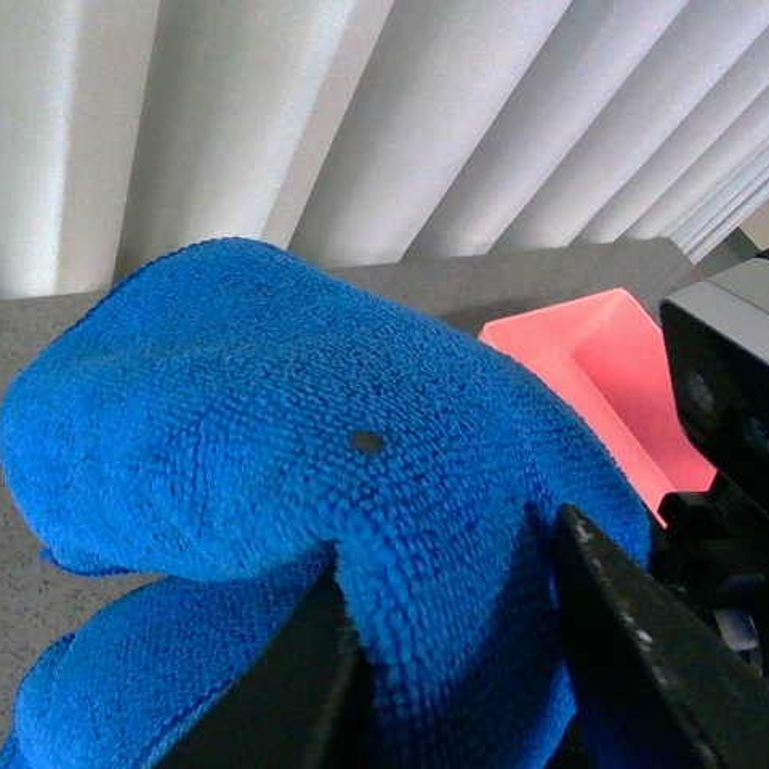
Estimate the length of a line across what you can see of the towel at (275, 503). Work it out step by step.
Actual span ~ 11.9 cm
Opposite edges: (17, 504), (638, 502)
Span in the image = sqrt((638 - 17)**2 + (504 - 502)**2) = 621 px
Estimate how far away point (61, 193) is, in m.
0.411
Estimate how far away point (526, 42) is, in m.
0.507
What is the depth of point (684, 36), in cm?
62.9
